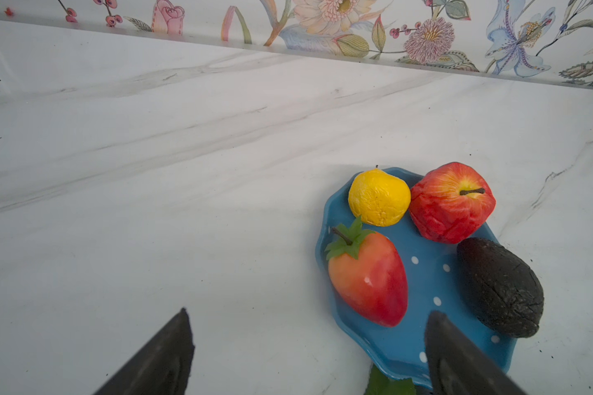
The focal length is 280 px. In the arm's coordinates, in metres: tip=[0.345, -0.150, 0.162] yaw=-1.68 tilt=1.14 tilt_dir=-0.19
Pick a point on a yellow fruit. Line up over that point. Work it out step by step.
Yellow fruit: pixel (379, 198)
Spot straight below the gripper: (273, 370)
Offset right in the picture ≈ 0.080 m
Offset up in the picture ≈ 0.117 m
Picture right, in the arm's axes = (cos(yaw), sin(yaw)) = (cos(-1.68), sin(-1.68)) = (-0.109, -0.994)
Picture up, in the arm's axes = (-sin(yaw), cos(yaw)) = (0.994, -0.109)
Move = offset right × picture right + offset up × picture up = 0.080 × (-0.109, -0.994) + 0.117 × (0.994, -0.109) = (0.108, -0.092) m
Target = tip + move = (0.345, -0.150) + (0.108, -0.092) = (0.453, -0.242) m
Distance to move = √(0.108² + (-0.092)²) = 0.142 m
Lined up to begin with (within 0.02 m)? 0.142 ≥ 0.02, so no
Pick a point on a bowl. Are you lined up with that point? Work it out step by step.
Bowl: pixel (431, 272)
Spot straight below the gripper: (273, 370)
Offset right in the picture ≈ 0.146 m
Offset up in the picture ≈ 0.075 m
Picture right, in the arm's axes = (cos(yaw), sin(yaw)) = (cos(-1.68), sin(-1.68)) = (-0.109, -0.994)
Picture up, in the arm's axes = (-sin(yaw), cos(yaw)) = (0.994, -0.109)
Move = offset right × picture right + offset up × picture up = 0.146 × (-0.109, -0.994) + 0.075 × (0.994, -0.109) = (0.059, -0.153) m
Target = tip + move = (0.345, -0.150) + (0.059, -0.153) = (0.404, -0.303) m
Distance to move = √(0.059² + (-0.153)²) = 0.164 m
Lined up (within 0.02 m)? 0.164 ≥ 0.02, so no
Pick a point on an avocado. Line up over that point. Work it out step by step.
Avocado: pixel (500, 288)
Spot straight below the gripper: (273, 370)
Offset right in the picture ≈ 0.169 m
Offset up in the picture ≈ 0.048 m
Picture right, in the arm's axes = (cos(yaw), sin(yaw)) = (cos(-1.68), sin(-1.68)) = (-0.109, -0.994)
Picture up, in the arm's axes = (-sin(yaw), cos(yaw)) = (0.994, -0.109)
Move = offset right × picture right + offset up × picture up = 0.169 × (-0.109, -0.994) + 0.048 × (0.994, -0.109) = (0.029, -0.173) m
Target = tip + move = (0.345, -0.150) + (0.029, -0.173) = (0.374, -0.323) m
Distance to move = √(0.029² + (-0.173)²) = 0.175 m
Lined up to begin with (within 0.02 m)? 0.175 ≥ 0.02, so no
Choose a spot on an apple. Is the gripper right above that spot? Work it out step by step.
Apple: pixel (451, 202)
Spot straight below the gripper: (273, 370)
Offset right in the picture ≈ 0.140 m
Offset up in the picture ≈ 0.111 m
Picture right, in the arm's axes = (cos(yaw), sin(yaw)) = (cos(-1.68), sin(-1.68)) = (-0.109, -0.994)
Picture up, in the arm's axes = (-sin(yaw), cos(yaw)) = (0.994, -0.109)
Move = offset right × picture right + offset up × picture up = 0.140 × (-0.109, -0.994) + 0.111 × (0.994, -0.109) = (0.095, -0.151) m
Target = tip + move = (0.345, -0.150) + (0.095, -0.151) = (0.440, -0.301) m
Distance to move = √(0.095² + (-0.151)²) = 0.178 m
Lined up (within 0.02 m)? 0.178 ≥ 0.02, so no
